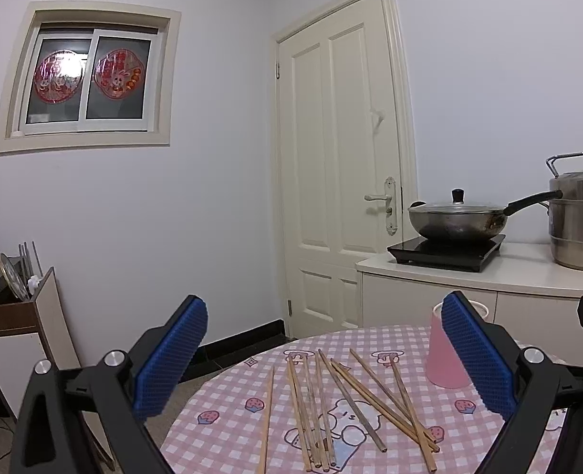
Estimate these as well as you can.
Q1. Determine whether the checked tablecloth seen at (237, 447) is located at a distance greater than 0.5 m from the camera. (Y/N)
A1. N

Q2. Guess how far the surface at (362, 71) is from the lens. Round it.
A2. 1.2 m

Q3. Range to the surface at (279, 118)? Round it.
A3. 1.8 m

Q4. From where this photo was taken, how far away is the surface at (186, 218)? Round it.
A4. 1.6 m

Q5. Is the surface at (229, 283) out past 1.1 m from the camera? (Y/N)
A5. Y

Q6. Between the checked tablecloth seen at (237, 447) and the surface at (186, 218), how far is it? Round it.
A6. 1.4 m

Q7. From the camera, how far is the surface at (371, 140)? Round it.
A7. 1.3 m

Q8. Could you tell me how far apart the surface at (217, 420) and the surface at (229, 283) really are? Round it.
A8. 1.5 m

